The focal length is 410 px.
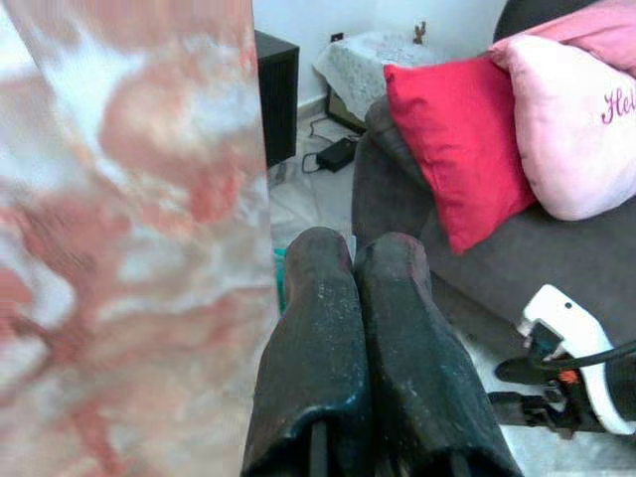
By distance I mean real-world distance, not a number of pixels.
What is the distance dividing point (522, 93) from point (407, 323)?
77.4 centimetres

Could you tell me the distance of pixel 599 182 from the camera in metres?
0.691

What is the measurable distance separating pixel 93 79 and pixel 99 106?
1.1 cm

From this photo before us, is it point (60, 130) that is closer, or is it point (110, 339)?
point (60, 130)

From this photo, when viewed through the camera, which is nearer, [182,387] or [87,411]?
[87,411]

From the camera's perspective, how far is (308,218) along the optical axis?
4.633ft

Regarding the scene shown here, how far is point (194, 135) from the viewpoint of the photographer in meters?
0.218

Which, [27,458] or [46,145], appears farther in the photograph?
[27,458]

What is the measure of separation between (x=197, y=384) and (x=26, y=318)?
161 mm

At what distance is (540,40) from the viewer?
705mm

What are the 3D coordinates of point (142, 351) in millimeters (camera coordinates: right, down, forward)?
(-117, 77, 263)

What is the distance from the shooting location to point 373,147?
954 millimetres

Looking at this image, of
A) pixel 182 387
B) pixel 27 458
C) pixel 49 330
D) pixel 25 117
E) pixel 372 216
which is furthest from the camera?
pixel 372 216

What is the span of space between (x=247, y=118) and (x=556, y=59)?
66.7cm

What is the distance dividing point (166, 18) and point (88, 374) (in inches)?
7.96

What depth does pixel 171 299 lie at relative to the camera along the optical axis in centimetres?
26.0

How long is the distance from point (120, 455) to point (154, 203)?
207 mm

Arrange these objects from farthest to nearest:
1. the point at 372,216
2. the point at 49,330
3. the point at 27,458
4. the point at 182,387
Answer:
the point at 372,216 > the point at 182,387 > the point at 27,458 > the point at 49,330

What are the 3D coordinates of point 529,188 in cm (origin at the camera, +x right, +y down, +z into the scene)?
(40.7, -8.9, 78.0)

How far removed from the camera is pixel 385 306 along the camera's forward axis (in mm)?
66

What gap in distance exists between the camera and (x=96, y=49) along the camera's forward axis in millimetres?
163

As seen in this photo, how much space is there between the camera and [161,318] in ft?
0.857

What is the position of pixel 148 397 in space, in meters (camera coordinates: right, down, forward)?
(-0.124, 0.119, 0.290)
